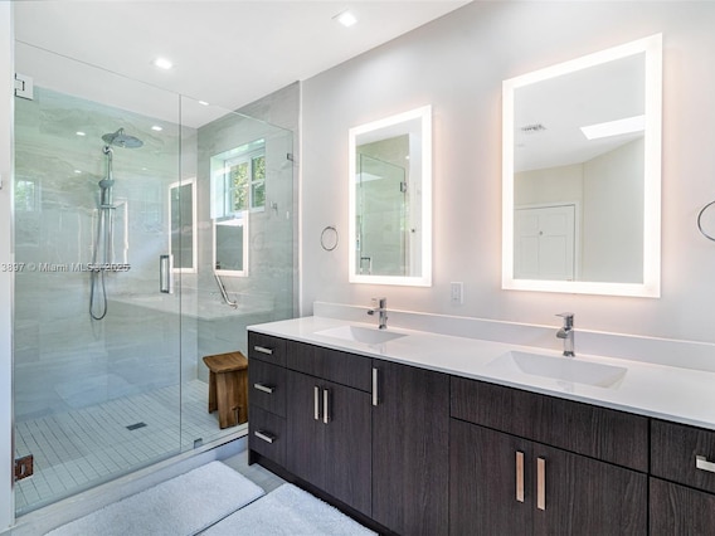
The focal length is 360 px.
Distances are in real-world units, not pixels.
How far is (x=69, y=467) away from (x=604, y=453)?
8.67 ft

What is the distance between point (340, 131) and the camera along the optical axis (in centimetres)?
258

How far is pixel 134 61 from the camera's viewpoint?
254 centimetres

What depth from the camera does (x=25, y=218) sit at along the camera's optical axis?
89.2 inches

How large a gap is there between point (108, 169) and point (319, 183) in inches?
61.7

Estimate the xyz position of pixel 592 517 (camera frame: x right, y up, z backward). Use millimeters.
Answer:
(704, -749, -1068)

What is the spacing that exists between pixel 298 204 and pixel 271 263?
537mm

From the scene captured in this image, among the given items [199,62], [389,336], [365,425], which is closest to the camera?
[365,425]

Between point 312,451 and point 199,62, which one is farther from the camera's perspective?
point 199,62

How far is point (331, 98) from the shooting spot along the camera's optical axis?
8.66 ft

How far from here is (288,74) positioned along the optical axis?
2.74 meters

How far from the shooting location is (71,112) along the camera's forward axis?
2515mm

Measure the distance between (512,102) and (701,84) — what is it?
70cm

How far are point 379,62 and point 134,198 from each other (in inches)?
83.9

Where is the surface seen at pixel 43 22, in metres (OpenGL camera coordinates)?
(-1.74, 1.36, -2.09)

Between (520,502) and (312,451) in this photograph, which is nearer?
(520,502)

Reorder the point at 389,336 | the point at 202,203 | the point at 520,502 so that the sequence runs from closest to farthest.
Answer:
the point at 520,502 < the point at 389,336 < the point at 202,203

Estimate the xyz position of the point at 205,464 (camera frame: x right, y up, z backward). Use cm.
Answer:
(-93, -122, -229)

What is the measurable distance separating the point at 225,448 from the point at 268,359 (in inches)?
31.4

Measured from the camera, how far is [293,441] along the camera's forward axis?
6.49 ft

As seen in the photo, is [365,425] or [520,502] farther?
[365,425]

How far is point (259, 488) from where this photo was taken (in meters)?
2.02

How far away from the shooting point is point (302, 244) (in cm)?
285
